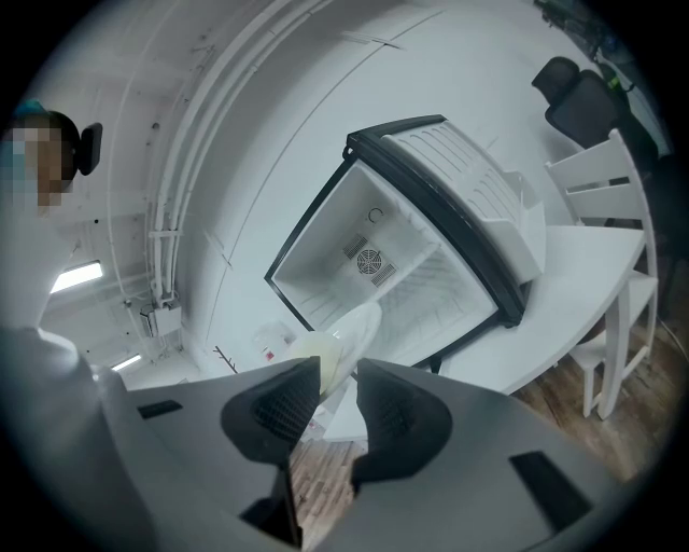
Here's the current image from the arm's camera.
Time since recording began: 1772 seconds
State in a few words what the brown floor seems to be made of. Wood or wood-look planks
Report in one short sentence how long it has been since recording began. It has been 1772 seconds since recording began.
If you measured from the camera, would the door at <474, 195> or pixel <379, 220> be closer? door at <474, 195>
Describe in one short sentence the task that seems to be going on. The gripper seems to be putting a pale item into an open mini fridge or taking it out.
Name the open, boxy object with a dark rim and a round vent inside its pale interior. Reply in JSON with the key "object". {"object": "small refrigerator"}
